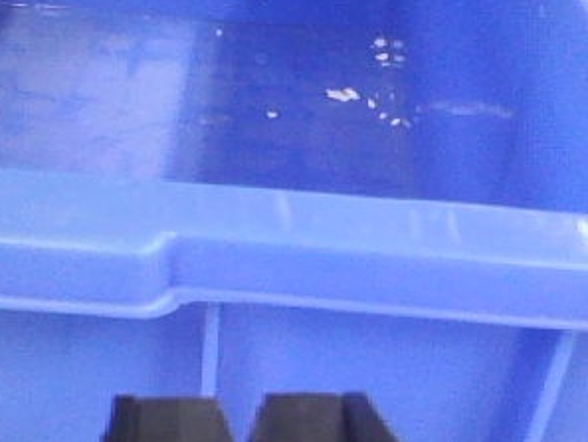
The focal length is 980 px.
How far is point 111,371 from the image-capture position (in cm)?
19.6

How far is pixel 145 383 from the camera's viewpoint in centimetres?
19.7

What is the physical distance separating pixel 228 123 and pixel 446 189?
141 millimetres

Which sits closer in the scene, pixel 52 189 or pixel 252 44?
pixel 52 189

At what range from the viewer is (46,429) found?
207 mm

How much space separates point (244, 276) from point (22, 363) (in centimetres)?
5.3

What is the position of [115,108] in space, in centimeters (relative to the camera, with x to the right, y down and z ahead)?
(-9.6, -6.2, 52.8)

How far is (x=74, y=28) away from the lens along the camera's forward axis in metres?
0.602

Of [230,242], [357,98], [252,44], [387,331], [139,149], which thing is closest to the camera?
[230,242]

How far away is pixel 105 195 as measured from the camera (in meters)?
0.177

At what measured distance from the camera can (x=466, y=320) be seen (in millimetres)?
180

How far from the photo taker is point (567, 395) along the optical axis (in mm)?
202

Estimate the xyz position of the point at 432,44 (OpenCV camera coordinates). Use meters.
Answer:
(0.070, -0.089, 0.500)

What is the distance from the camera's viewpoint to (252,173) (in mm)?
487

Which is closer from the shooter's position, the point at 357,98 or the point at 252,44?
the point at 357,98

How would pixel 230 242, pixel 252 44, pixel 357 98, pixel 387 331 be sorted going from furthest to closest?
pixel 252 44, pixel 357 98, pixel 387 331, pixel 230 242

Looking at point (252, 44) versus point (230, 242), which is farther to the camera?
point (252, 44)

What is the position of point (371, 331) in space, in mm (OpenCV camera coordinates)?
(15, 22, 194)

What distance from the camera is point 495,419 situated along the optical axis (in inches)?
8.35

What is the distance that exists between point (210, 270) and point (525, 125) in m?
0.175

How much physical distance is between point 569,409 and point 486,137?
17.8 centimetres

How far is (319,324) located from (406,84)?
0.395 m
